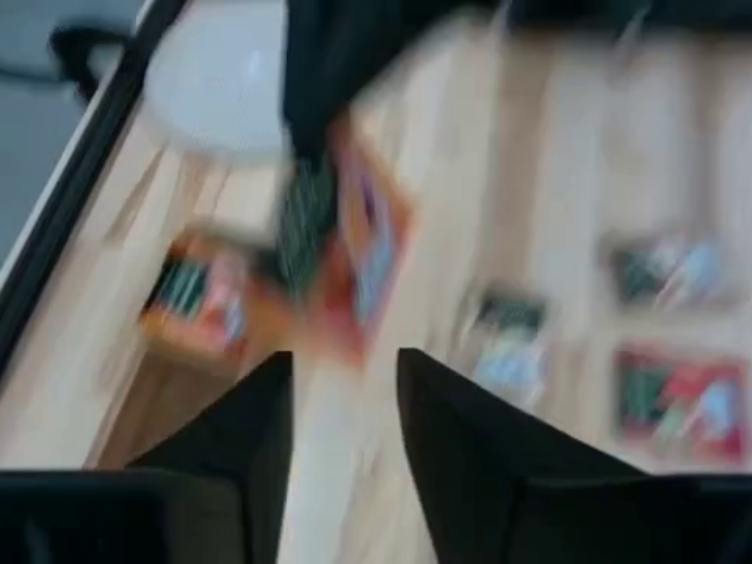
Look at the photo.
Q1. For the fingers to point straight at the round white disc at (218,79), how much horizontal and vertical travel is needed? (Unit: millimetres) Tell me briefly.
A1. The offset is 87 mm left and 76 mm up.

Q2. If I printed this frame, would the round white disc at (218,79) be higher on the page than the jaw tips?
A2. Yes.

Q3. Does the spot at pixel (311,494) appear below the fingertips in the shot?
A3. Yes.

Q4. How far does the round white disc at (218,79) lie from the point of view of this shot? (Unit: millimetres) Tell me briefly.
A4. The depth is 458 mm.

